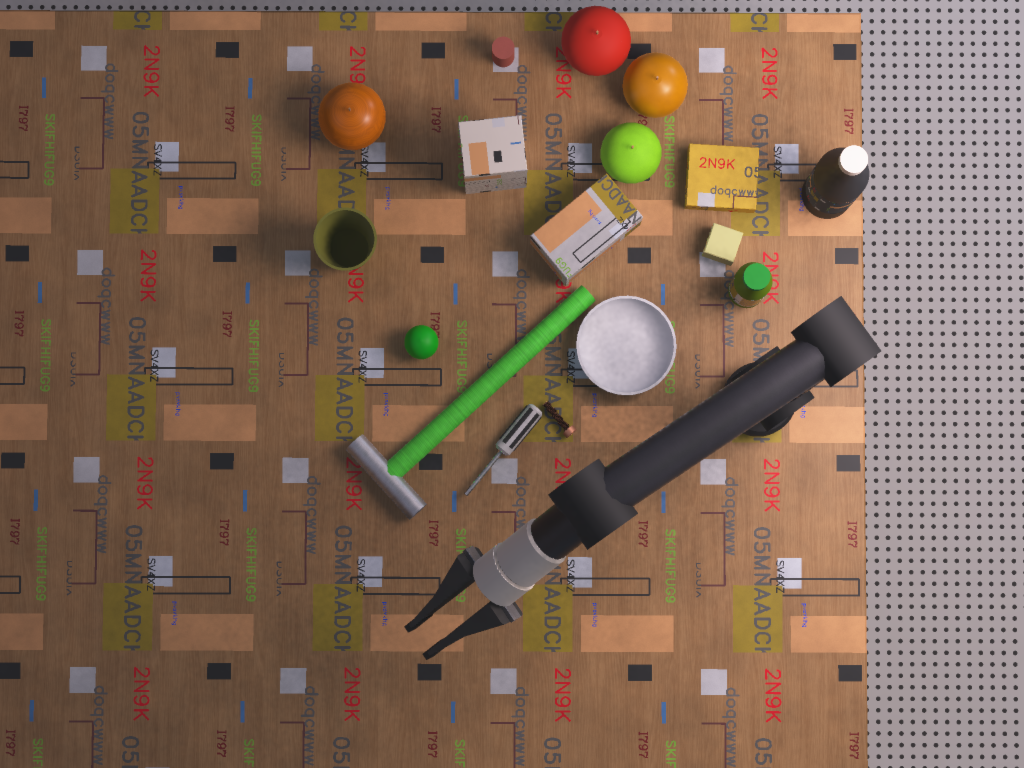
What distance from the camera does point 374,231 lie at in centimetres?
284.1

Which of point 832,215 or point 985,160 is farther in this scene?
point 985,160

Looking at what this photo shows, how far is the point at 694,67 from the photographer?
293.9 centimetres

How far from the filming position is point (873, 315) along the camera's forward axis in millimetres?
3563

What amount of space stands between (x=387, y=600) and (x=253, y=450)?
0.234 m

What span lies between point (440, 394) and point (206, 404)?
0.273m

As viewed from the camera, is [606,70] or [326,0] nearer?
[606,70]

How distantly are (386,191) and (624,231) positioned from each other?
0.289 metres

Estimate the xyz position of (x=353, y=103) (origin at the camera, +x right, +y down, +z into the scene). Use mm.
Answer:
(-182, -323, 2862)

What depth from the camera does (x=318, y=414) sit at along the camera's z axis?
290.3 cm

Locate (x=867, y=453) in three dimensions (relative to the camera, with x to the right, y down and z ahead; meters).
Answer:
(0.507, 0.099, 3.546)

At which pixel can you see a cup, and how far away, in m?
[345,239], 2.916 m

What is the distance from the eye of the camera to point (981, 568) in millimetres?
3533

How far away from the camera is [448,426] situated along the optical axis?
2.878m

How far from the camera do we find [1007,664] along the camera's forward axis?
3.521 meters

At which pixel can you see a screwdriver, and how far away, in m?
[511,438], 2.879 m

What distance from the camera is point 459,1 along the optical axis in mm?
3602

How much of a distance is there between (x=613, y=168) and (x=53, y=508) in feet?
2.495

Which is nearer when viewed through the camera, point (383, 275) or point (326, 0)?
point (383, 275)
